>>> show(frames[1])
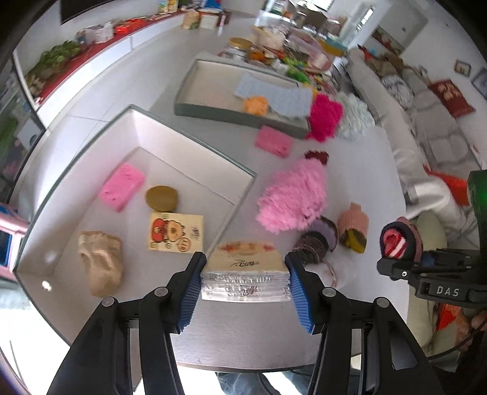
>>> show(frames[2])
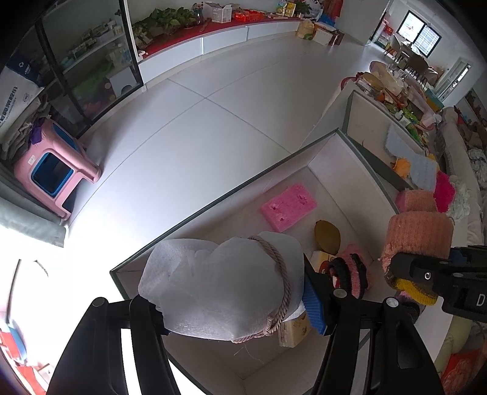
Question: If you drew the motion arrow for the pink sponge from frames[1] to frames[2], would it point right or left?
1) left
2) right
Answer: 2)

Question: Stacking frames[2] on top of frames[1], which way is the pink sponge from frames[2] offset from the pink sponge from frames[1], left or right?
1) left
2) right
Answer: 2)

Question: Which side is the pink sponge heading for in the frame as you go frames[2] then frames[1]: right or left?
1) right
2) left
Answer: 2)

